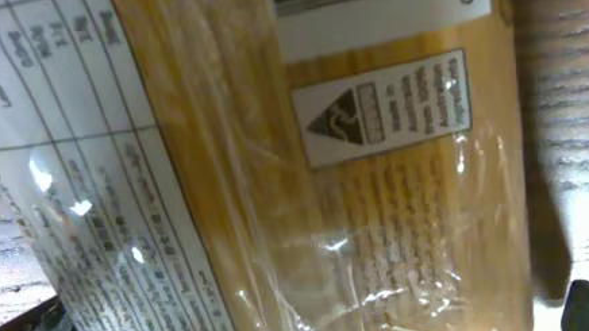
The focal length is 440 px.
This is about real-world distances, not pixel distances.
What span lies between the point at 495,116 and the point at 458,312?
3.3 centimetres

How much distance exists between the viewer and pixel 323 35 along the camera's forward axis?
51mm

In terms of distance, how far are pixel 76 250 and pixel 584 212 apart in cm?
9.3

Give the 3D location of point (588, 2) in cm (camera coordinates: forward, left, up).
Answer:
(7.0, -5.1, 2.8)

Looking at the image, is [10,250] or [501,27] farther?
[10,250]

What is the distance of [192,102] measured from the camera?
55 millimetres

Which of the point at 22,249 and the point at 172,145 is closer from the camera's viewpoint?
the point at 172,145

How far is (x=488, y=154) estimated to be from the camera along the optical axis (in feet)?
0.197

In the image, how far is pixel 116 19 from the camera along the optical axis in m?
0.051

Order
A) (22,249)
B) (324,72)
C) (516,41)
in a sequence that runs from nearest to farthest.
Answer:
(324,72) → (516,41) → (22,249)

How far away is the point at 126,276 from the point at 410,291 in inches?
1.67

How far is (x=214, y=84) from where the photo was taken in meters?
0.054

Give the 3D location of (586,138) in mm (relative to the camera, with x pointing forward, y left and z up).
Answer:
(79, -57, 5)

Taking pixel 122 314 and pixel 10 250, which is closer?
pixel 122 314

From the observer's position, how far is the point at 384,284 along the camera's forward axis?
0.066m

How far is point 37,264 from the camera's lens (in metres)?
0.113

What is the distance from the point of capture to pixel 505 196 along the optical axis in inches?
2.53

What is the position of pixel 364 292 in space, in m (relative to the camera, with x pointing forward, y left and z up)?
(0.066, -0.011, -0.019)

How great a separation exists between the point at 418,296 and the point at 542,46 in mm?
49

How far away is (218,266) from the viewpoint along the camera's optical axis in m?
0.064

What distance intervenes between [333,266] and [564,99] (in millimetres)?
54

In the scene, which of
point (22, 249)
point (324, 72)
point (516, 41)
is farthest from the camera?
point (22, 249)
